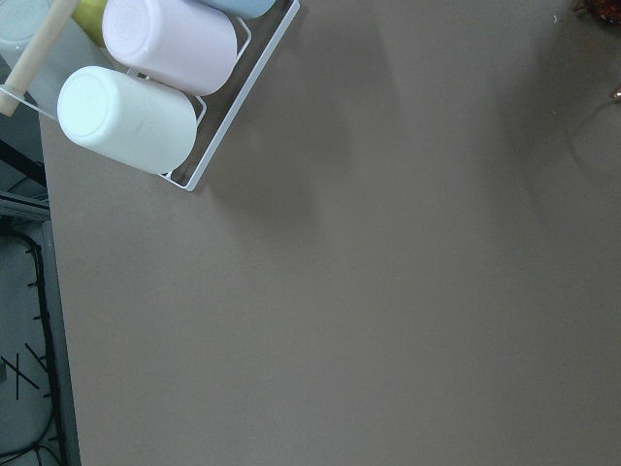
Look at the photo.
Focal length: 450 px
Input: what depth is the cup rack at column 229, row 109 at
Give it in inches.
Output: 18.3 inches
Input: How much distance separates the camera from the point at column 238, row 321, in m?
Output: 0.440 metres
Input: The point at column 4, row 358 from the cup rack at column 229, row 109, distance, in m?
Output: 1.234 metres
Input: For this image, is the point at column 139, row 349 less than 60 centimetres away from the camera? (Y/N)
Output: Y
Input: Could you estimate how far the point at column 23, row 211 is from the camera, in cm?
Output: 120.9 centimetres
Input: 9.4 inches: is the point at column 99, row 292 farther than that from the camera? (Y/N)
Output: Y
